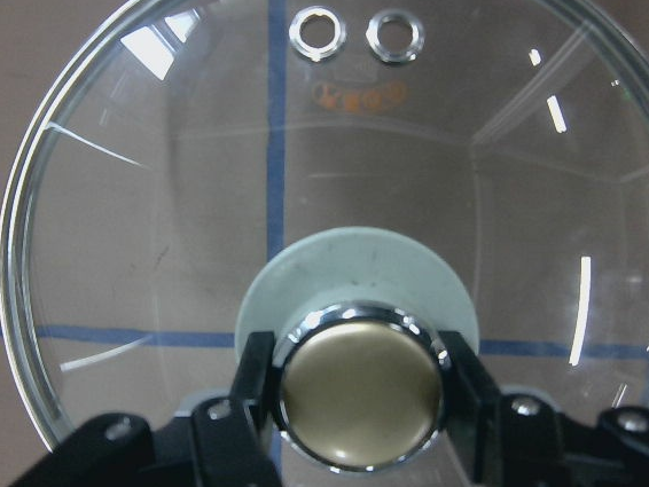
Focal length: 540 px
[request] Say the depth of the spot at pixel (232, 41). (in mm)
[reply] About 292 mm from the camera.
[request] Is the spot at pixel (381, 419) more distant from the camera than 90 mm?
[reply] yes
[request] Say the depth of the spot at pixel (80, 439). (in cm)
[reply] It's about 10.0 cm away.
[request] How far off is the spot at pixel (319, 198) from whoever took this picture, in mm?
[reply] 316 mm or so.
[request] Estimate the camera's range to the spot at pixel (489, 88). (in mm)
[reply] Maybe 297 mm.
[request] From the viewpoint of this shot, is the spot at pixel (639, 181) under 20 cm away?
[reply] no
